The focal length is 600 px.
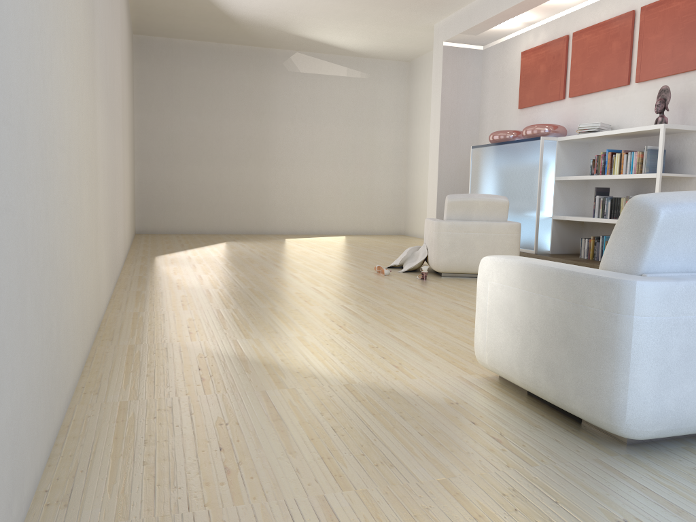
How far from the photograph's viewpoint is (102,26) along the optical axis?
4013mm

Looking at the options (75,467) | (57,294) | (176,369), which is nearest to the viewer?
(75,467)

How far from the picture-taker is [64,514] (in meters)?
1.50

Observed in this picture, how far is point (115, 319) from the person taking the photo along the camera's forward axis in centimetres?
376

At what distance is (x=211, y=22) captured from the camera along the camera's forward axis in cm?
990

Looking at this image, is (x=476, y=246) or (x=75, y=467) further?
(x=476, y=246)

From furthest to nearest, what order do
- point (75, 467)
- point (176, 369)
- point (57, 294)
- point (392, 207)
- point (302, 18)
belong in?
point (392, 207) > point (302, 18) > point (176, 369) > point (57, 294) > point (75, 467)

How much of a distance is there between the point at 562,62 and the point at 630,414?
683 centimetres

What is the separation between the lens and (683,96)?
19.8 ft

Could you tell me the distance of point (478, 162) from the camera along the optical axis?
8.50 meters

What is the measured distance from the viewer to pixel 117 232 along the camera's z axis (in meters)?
5.40

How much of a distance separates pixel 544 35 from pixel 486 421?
287 inches

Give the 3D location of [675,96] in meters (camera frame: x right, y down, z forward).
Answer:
(3.32, -1.66, 6.11)

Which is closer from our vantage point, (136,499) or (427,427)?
(136,499)

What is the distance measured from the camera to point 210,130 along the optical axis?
1140 centimetres

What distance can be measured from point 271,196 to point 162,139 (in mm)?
2272

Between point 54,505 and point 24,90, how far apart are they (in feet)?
3.46

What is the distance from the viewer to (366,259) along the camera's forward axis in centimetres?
766

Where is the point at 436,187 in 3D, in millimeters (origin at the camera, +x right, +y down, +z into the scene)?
(1425, -1185, 9683)

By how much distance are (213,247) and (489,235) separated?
436 cm

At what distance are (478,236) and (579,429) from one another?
4.02 m

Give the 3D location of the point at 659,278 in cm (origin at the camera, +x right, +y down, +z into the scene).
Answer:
(98, 5, 189)

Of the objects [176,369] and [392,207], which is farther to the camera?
[392,207]
